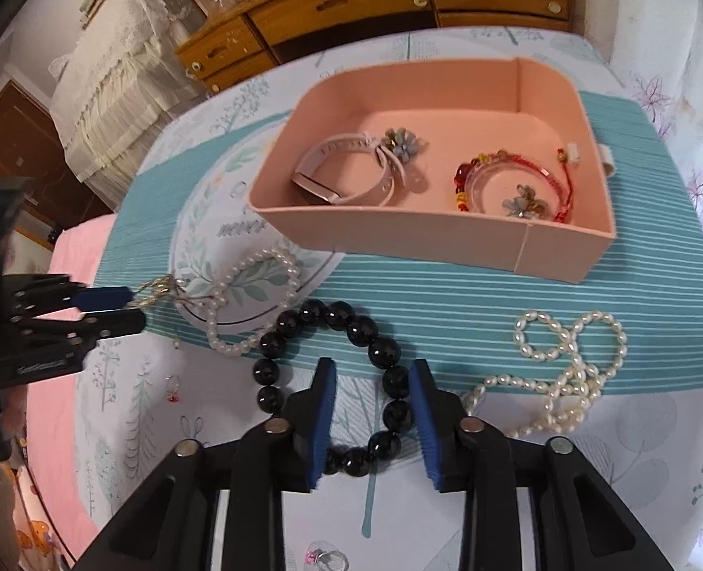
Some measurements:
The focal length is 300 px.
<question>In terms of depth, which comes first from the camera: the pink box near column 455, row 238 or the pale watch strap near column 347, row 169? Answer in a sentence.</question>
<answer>Of the pink box near column 455, row 238 and the pale watch strap near column 347, row 169, nearest the camera position is the pink box.</answer>
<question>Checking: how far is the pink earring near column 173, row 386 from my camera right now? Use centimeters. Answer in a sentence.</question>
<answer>The pink earring near column 173, row 386 has a depth from the camera of 19 cm.</answer>
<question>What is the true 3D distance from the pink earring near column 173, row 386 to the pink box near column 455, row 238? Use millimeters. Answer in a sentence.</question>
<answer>A straight line from the pink earring near column 173, row 386 to the pink box near column 455, row 238 would be 219 mm long.</answer>
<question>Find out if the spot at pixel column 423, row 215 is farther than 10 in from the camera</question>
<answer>no</answer>
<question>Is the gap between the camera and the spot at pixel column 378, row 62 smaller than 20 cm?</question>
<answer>no</answer>
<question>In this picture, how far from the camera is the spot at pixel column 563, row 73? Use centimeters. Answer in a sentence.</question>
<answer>From where the picture was taken, the spot at pixel column 563, row 73 is about 17 cm away.</answer>
